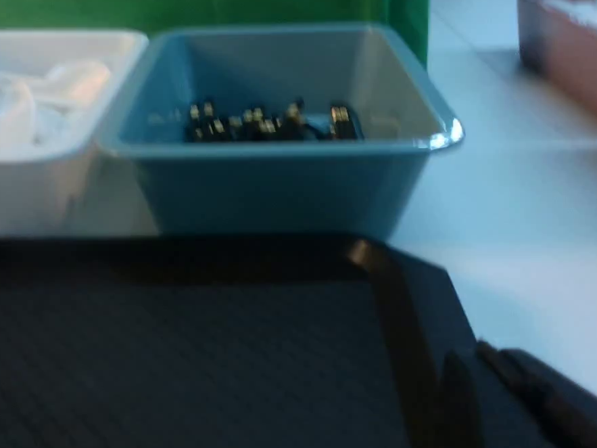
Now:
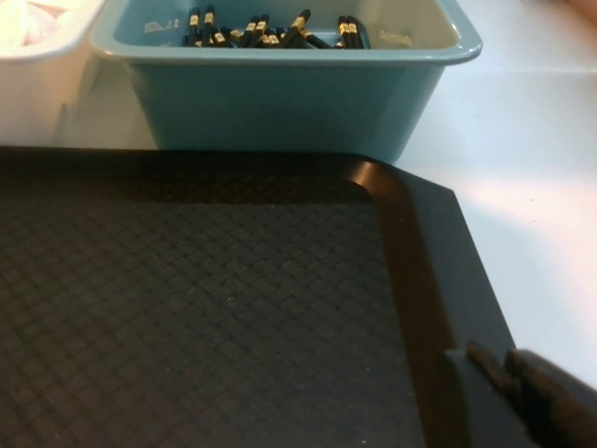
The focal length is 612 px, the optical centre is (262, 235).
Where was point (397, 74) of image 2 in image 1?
[384, 158]
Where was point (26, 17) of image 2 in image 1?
[35, 116]
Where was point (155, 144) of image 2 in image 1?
[157, 230]
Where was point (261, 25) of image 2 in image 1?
[257, 112]
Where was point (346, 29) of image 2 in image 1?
[338, 117]
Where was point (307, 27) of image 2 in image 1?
[301, 113]
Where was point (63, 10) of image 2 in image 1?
[71, 108]
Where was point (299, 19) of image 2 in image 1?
[293, 106]
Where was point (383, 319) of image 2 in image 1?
[383, 396]
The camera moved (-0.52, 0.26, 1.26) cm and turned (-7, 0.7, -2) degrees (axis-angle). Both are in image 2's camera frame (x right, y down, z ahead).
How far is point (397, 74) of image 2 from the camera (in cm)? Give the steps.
Same point in image 1: (384, 158)
Lens distortion: small
Corrected for the turn = (384, 158) rotated by (7, -0.7, 2) degrees = (383, 85)
Parallax in x = 383 - 397 = -14 px
Pixels from centre = 383 - 262 = 121 px
Depth = (focal length * move right - pixels from centre * move ahead) / parallax = (612 * (-0.52) - 121 * 1.26) / (-14) = (-318.24 - 152.46) / (-14) = -470.7 / (-14) = 33.6 cm
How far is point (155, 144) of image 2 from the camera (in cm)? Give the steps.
Same point in image 1: (157, 230)
Lens distortion: small
Corrected for the turn = (157, 230) rotated by (7, -0.7, 2) degrees = (150, 151)
Parallax in y = 151 - 144 = 7 px, too small to triangulate
Estimated depth ~ 41.7 cm
